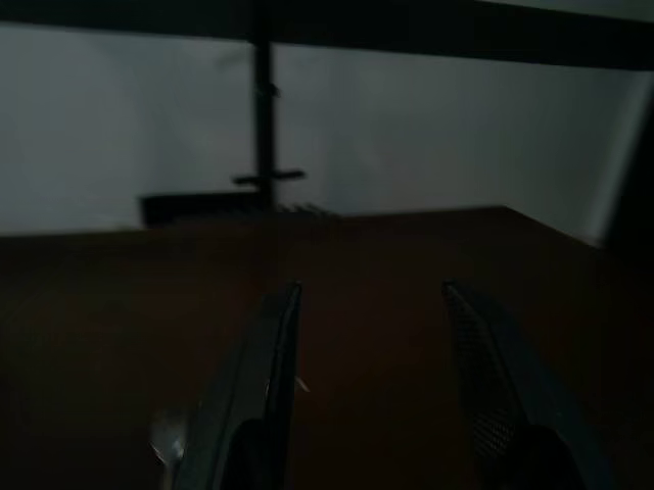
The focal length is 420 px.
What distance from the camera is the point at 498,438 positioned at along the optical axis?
7.3 cm

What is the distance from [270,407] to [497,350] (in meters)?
0.04

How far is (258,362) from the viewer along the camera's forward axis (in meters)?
0.07

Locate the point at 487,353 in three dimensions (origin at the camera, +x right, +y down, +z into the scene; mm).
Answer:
(31, 24, 80)

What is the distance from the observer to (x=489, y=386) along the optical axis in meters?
0.08

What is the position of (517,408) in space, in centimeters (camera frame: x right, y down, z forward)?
(3.1, 2.9, 6.8)

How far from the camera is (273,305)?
9.3 cm

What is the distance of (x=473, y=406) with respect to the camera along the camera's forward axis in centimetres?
8.6

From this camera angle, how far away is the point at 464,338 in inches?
3.73

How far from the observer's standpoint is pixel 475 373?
0.09 metres

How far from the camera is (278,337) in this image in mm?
82

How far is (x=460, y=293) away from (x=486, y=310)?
0.42 inches

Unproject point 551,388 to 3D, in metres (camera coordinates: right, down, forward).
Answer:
(0.038, 0.027, 0.070)

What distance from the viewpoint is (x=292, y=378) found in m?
0.09
